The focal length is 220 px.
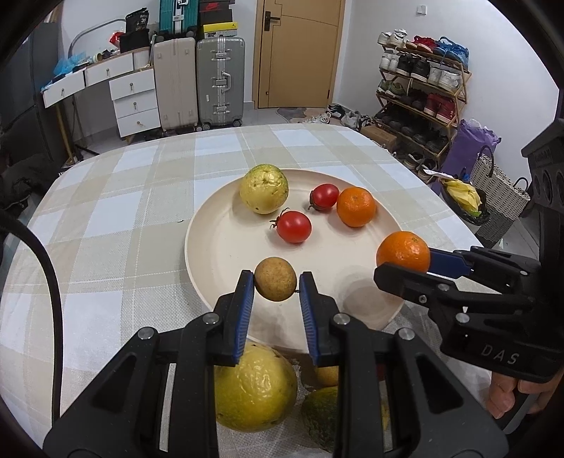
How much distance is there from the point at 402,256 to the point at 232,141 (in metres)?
0.331

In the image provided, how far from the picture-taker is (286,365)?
0.092 metres

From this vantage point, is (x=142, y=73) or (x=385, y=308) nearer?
(x=385, y=308)

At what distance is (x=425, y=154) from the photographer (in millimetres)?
1194

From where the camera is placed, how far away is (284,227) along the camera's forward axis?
18.7 centimetres

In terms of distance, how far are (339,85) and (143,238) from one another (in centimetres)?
261.2

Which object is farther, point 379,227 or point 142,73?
point 142,73

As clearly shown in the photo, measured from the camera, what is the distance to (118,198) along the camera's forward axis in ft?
0.768

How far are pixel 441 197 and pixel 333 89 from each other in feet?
6.711

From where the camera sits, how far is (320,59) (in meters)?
1.813

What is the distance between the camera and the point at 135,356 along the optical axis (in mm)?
53

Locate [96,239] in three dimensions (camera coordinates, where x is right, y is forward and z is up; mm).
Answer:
(-205, 183, -21)

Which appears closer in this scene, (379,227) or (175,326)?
(175,326)

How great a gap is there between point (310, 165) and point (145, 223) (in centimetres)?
24.0

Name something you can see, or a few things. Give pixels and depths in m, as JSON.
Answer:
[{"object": "guava", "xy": [263, 189], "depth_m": 0.195}, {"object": "small brown fruit", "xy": [275, 278], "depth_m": 0.114}]

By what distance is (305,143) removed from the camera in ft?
1.223

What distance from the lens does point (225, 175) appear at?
0.922ft

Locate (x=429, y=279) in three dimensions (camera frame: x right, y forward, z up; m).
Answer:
(0.086, 0.096, -0.033)
